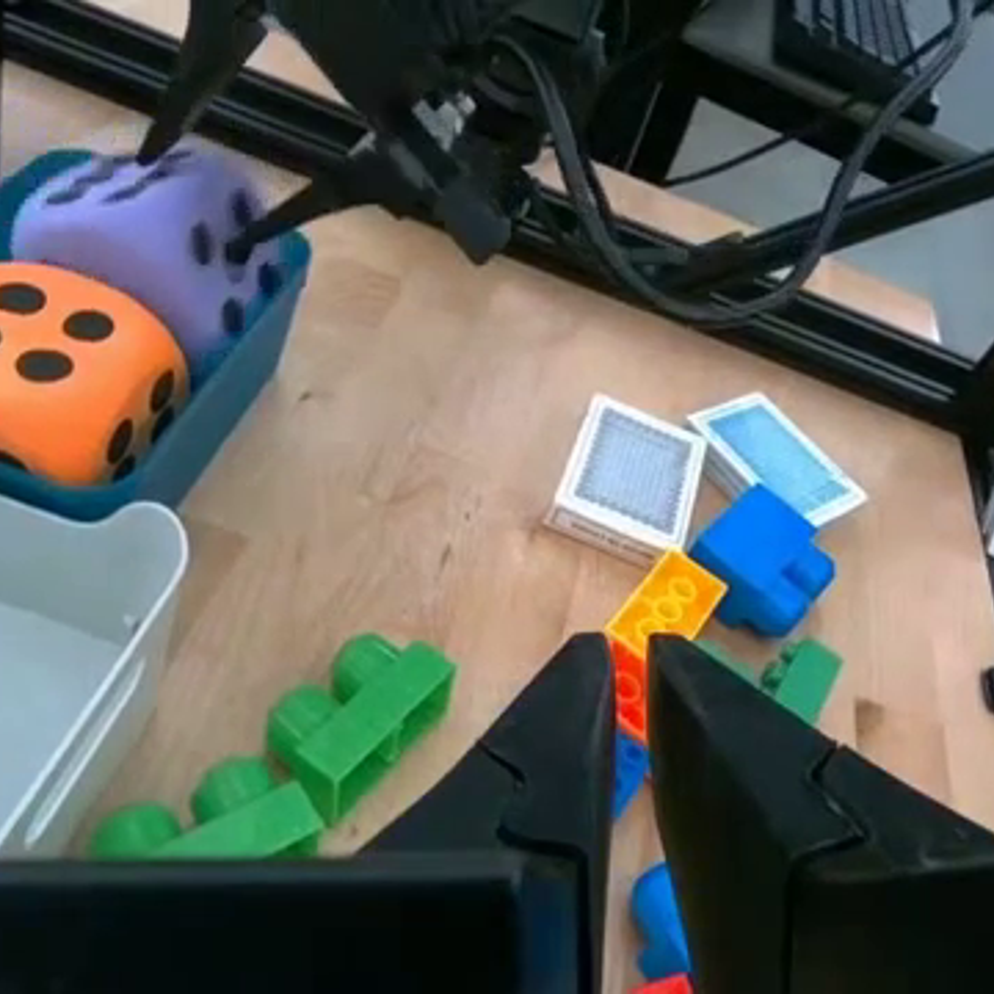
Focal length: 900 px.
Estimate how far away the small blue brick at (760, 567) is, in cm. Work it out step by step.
Actual size ≈ 5.8 cm
Endpoints: (715, 521), (804, 611)
Apparent size = √((804 − 715)² + (611 − 521)²) = 127 px
Distance from the camera = focal length × actual size / apparent size = 900 × 5.8 / 127 = 41.1 cm
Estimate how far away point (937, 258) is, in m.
2.593
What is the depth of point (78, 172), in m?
0.347
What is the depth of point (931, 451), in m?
0.584
